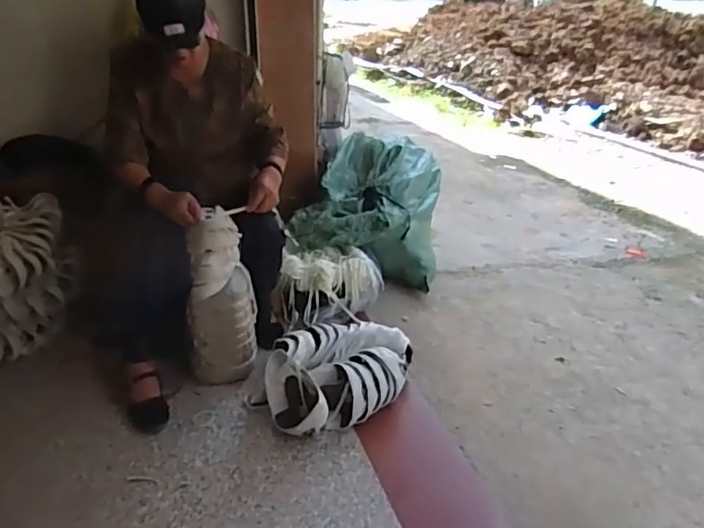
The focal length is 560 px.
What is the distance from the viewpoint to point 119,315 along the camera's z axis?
5.369 ft

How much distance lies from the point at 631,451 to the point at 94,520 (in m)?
1.289

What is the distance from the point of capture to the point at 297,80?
2190mm

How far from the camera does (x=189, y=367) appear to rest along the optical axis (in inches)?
59.92

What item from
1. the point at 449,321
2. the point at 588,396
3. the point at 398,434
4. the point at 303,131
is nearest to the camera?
the point at 398,434

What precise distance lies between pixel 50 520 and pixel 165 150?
93.1cm

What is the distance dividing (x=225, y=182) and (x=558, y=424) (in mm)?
1136

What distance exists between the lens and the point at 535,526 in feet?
3.936

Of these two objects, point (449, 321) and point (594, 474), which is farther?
point (449, 321)

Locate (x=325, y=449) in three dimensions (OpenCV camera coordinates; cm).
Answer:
(-6.2, 43.5, 131.8)

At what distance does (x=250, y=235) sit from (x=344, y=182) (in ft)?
2.733

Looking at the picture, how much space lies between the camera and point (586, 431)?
4.972 feet

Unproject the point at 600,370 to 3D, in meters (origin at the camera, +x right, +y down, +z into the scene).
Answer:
(0.789, 0.337, 1.781)

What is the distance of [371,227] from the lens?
1.966 meters

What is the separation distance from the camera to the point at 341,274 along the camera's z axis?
178.6 cm

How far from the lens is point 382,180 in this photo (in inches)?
85.10

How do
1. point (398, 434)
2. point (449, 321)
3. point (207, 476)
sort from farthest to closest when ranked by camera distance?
point (449, 321)
point (398, 434)
point (207, 476)

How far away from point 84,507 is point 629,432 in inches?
53.47

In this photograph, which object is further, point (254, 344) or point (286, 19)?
point (286, 19)

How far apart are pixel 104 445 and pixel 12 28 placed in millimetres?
1450

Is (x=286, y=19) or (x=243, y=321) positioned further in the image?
(x=286, y=19)

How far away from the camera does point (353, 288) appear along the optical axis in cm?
179.8

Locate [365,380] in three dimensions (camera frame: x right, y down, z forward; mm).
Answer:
(32, 287, 1380)
